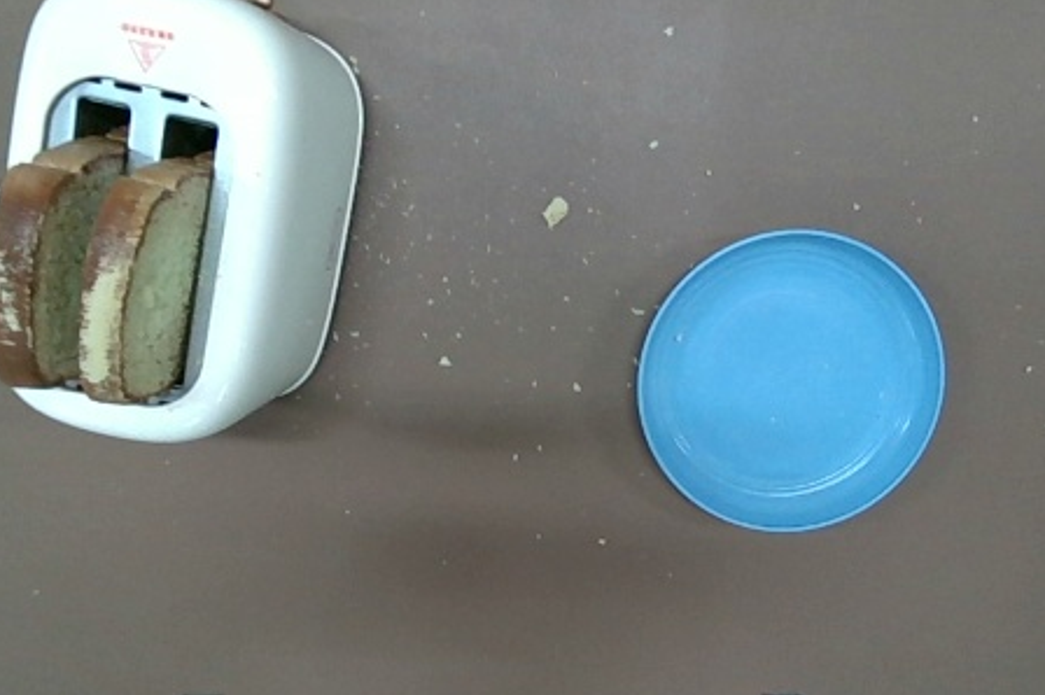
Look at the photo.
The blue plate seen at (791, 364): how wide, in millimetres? 197 millimetres
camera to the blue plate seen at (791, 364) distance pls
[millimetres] 598 millimetres
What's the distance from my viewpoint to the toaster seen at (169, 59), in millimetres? 410 millimetres
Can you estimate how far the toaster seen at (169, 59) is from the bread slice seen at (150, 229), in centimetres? 9.3 centimetres
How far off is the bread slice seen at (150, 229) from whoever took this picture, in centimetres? 37.2 centimetres
